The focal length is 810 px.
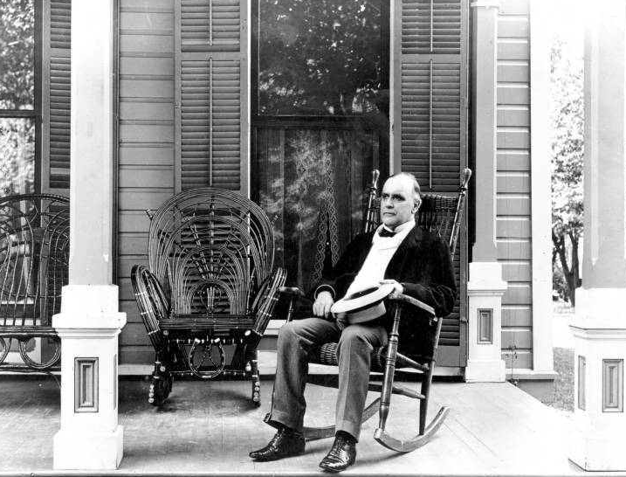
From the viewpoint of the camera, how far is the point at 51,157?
4.62m

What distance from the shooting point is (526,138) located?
16.0 ft

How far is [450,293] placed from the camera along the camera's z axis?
328 cm

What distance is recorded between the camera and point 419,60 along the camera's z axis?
15.2 feet

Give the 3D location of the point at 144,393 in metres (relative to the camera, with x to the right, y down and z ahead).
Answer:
(-0.90, 0.83, 4.32)

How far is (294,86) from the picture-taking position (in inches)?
192

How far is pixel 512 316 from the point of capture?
4.88 m

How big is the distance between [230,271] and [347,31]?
5.34 feet

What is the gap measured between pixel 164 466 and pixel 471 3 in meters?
3.23

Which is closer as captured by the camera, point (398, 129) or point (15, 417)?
point (15, 417)

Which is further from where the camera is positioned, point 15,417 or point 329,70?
point 329,70

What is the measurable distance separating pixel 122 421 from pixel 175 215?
137cm

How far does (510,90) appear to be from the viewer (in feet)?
16.0

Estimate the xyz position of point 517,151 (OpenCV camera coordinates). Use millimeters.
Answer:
(1236, -526, 4875)

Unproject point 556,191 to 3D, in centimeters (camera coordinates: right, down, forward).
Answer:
(450, -86, 1487)

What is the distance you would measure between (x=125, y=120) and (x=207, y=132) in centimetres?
52

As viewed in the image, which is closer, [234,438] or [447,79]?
[234,438]

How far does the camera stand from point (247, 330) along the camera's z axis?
387 cm

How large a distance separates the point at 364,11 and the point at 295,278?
167 centimetres

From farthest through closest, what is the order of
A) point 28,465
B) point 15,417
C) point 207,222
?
point 207,222 > point 15,417 > point 28,465

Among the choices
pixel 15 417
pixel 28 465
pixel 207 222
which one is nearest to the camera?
pixel 28 465

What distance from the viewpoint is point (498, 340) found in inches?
185

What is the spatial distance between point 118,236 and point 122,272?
21 cm
